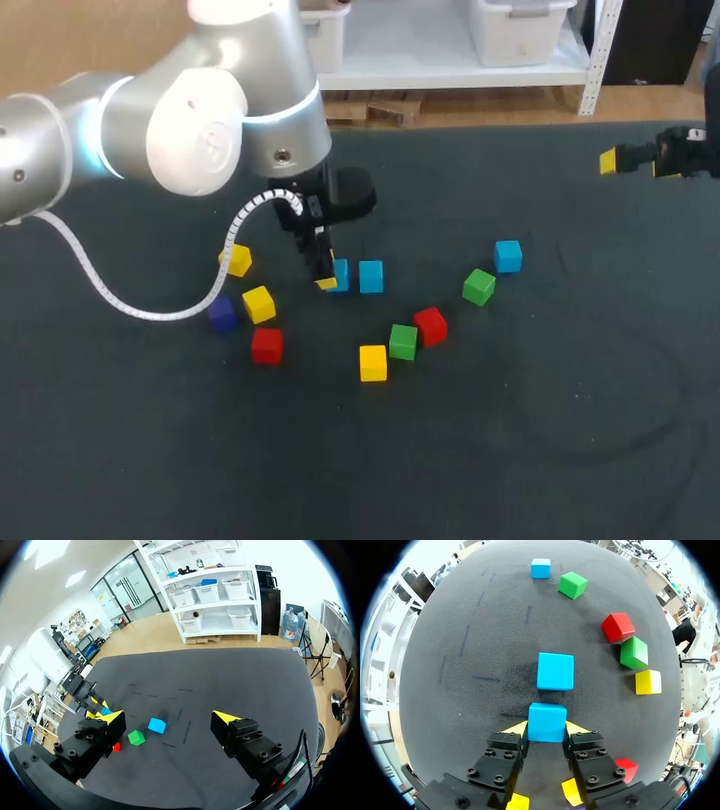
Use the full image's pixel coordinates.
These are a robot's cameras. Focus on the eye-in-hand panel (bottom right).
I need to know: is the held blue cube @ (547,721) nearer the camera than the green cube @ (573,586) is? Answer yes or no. Yes.
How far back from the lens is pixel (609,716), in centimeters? 12 centimeters.
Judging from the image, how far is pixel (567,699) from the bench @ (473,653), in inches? 5 inches.
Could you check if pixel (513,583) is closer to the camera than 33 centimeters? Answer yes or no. Yes.
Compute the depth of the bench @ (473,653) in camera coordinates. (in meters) 0.12 meters.
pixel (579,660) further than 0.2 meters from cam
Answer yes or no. No.
